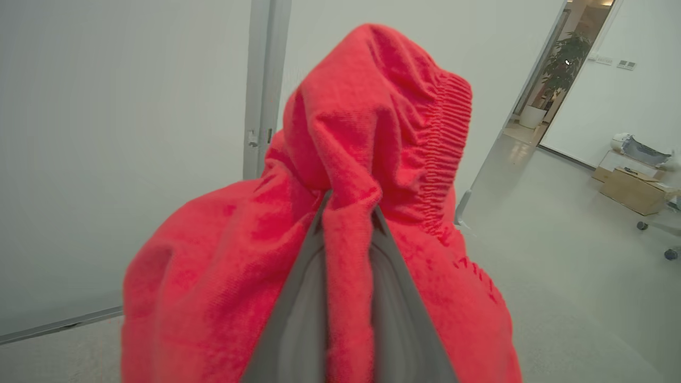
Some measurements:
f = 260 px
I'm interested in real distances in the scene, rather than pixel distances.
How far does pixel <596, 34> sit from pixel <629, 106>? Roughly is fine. around 4 ft
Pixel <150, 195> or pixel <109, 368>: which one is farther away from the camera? pixel <150, 195>
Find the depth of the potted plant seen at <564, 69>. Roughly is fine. around 12 ft
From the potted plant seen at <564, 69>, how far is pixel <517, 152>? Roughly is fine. around 5 ft
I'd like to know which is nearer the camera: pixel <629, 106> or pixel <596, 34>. pixel <629, 106>
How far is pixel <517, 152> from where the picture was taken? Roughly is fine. around 11 ft
